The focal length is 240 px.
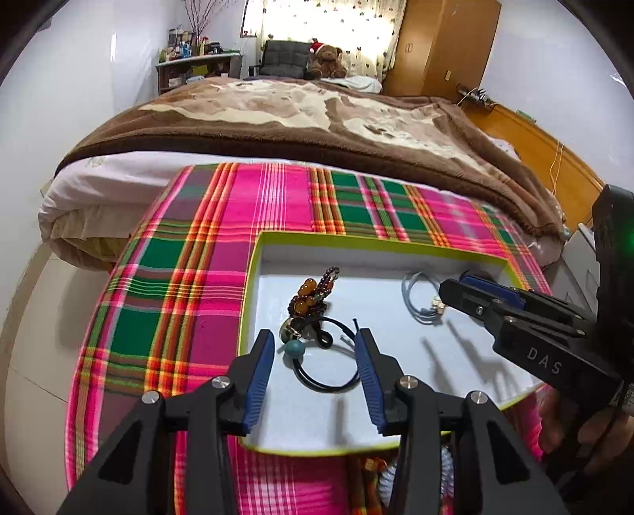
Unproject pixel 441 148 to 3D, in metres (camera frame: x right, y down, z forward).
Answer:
(0.523, -0.507, 0.803)

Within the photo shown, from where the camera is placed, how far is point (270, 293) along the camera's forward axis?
185 millimetres

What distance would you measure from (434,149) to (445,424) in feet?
3.134

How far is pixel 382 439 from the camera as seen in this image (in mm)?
124

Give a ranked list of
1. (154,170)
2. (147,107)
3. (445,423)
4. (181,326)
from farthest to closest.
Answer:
(147,107), (154,170), (181,326), (445,423)

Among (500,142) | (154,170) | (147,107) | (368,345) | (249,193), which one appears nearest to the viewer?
(368,345)

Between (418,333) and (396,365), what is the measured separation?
108mm

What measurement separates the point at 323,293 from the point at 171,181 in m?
0.256

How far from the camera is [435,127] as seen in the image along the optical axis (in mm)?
1110

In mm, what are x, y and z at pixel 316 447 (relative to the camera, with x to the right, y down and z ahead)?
(2, 104, 118)

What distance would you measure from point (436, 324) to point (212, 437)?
7.54 inches

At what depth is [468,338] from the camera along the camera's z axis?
0.184 m

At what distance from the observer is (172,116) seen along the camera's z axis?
1.546 ft

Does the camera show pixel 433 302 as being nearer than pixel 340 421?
No

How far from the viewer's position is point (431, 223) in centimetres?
28.9

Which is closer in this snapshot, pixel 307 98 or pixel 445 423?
pixel 445 423

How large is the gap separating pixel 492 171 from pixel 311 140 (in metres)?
0.836

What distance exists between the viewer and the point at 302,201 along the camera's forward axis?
0.269 meters

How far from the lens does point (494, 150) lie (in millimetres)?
807

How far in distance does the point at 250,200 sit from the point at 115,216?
1.179 ft

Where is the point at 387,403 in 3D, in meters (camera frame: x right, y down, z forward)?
(0.025, 0.044, 0.070)

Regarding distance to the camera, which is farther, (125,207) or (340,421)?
(125,207)

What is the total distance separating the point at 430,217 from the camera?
0.299m
